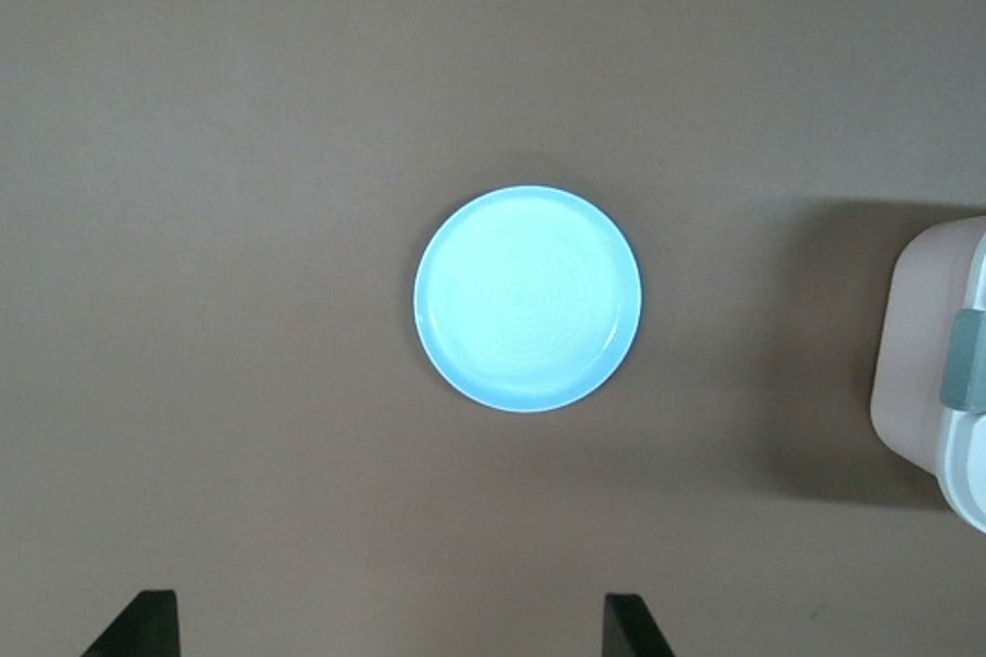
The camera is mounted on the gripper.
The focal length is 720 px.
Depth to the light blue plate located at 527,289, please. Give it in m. Roughly 0.603 meters.
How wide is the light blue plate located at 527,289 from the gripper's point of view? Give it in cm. Looks like 18.3 centimeters.
